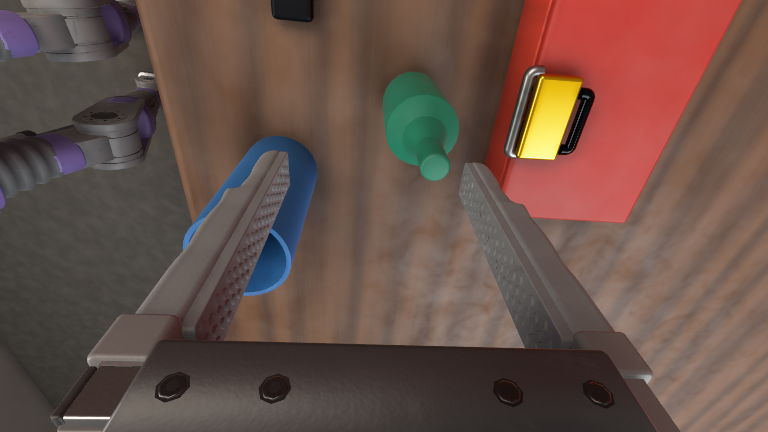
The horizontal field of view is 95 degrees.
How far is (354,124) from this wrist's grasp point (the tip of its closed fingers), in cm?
15.8

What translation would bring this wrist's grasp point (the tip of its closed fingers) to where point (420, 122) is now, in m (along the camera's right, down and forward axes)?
(0.025, -0.035, 0.042)

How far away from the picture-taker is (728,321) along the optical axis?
46.8cm

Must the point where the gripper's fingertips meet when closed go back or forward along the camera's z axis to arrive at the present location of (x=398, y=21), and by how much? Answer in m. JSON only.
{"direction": "forward", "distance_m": 0.103}

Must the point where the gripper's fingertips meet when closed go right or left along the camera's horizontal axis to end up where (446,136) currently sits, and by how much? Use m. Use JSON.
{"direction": "right", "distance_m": 0.042}

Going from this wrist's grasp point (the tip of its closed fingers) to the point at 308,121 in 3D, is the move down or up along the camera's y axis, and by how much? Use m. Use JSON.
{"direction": "up", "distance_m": 0.062}

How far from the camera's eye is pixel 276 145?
0.296 meters

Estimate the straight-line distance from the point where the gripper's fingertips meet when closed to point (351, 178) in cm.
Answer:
17.6

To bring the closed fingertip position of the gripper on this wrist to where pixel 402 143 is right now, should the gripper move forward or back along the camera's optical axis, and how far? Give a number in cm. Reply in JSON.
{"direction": "forward", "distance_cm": 5.5}

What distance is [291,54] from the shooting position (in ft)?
0.918

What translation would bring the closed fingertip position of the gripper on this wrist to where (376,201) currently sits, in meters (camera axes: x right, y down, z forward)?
(-0.004, 0.006, 0.187)

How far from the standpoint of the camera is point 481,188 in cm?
14.3

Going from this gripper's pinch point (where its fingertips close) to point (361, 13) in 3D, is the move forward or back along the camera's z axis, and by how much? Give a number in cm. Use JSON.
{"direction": "forward", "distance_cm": 9.9}

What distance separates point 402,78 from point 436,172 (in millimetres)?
115

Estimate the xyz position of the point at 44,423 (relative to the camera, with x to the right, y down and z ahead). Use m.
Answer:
(-1.750, 1.070, 1.826)

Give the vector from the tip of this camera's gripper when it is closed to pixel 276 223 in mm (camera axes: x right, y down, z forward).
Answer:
(-63, 25, 52)

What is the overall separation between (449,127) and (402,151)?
1.29 inches

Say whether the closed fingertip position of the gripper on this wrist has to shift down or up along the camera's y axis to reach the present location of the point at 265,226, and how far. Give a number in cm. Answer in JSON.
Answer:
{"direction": "down", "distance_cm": 2.4}

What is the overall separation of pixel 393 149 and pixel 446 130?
0.037m

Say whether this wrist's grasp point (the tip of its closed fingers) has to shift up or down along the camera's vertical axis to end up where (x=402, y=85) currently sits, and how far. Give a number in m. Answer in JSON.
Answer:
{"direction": "up", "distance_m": 0.071}
